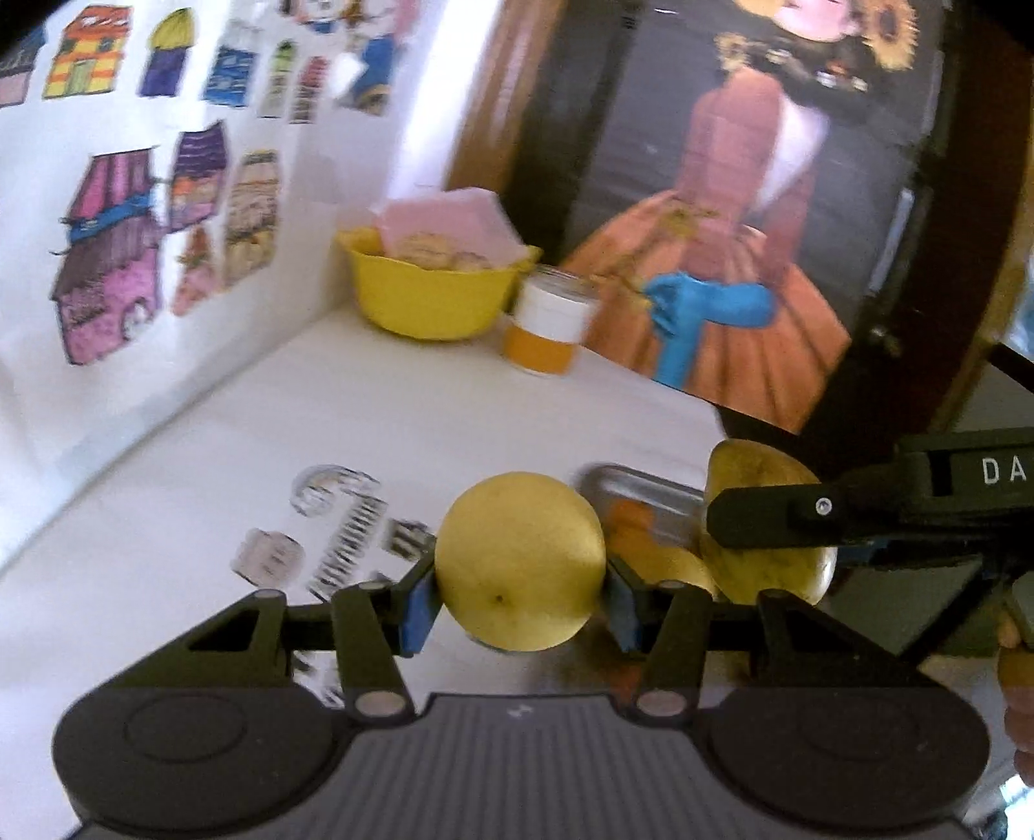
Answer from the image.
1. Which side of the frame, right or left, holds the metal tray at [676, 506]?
right
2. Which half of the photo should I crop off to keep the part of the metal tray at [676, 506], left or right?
left
